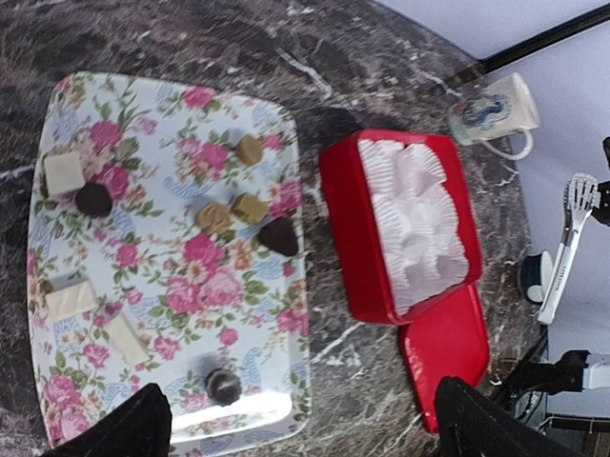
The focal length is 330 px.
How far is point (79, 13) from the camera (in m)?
0.208
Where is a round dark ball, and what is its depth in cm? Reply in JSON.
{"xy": [93, 200], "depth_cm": 19.1}
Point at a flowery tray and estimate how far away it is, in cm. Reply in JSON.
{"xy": [208, 304], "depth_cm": 23.8}
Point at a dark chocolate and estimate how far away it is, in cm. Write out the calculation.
Location: (278, 237)
Edges: (271, 221), (283, 254)
Size in the image = √((283 − 271)² + (254 − 221)²) = 35 px
Physical size ≈ 2.8 cm
Depth = focal length × physical size / size in the image = 330 × 2.8 / 35 = 26.4 cm
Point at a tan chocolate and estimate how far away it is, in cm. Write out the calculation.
Location: (249, 208)
Edges: (235, 199), (263, 218)
Size in the image = √((263 − 235)² + (218 − 199)²) = 34 px
Physical size ≈ 2.6 cm
Depth = focal length × physical size / size in the image = 330 × 2.6 / 34 = 25.2 cm
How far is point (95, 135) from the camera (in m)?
0.209
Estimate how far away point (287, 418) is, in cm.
25.4
